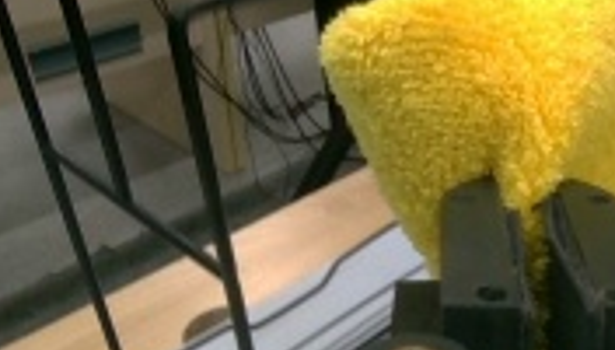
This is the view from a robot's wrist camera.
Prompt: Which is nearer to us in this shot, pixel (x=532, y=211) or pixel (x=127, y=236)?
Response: Pixel (x=532, y=211)

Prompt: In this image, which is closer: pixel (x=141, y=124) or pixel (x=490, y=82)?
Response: Pixel (x=490, y=82)

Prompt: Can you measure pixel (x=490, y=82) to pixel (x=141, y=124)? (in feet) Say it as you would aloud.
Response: Seven feet

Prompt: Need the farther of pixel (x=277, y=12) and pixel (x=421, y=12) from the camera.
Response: Pixel (x=277, y=12)

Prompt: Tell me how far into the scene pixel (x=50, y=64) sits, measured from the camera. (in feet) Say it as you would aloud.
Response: Five feet

